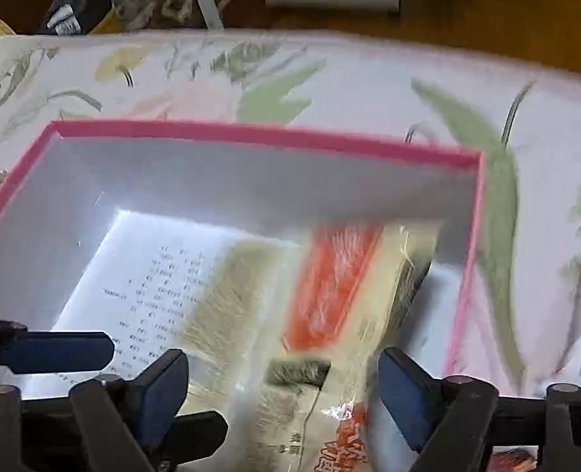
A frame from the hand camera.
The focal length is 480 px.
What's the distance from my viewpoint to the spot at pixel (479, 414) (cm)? Around 8.0 centimetres
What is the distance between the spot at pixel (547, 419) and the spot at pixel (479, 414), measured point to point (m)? Around 0.014 metres
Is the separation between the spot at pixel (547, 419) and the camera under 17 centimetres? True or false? True
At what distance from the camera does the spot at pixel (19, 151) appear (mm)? Around 486 millimetres
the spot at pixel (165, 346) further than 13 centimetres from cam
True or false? True
